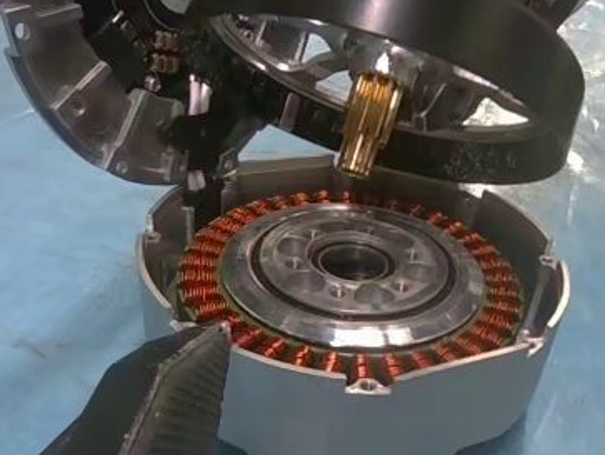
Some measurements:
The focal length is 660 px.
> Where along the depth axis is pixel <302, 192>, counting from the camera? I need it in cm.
18.5 cm
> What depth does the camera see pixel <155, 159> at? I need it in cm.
15.8 cm
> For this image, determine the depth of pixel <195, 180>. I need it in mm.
165 mm
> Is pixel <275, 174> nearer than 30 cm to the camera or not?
Yes
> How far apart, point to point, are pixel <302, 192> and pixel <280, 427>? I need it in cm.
8.1 cm
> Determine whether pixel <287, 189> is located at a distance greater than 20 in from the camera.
No
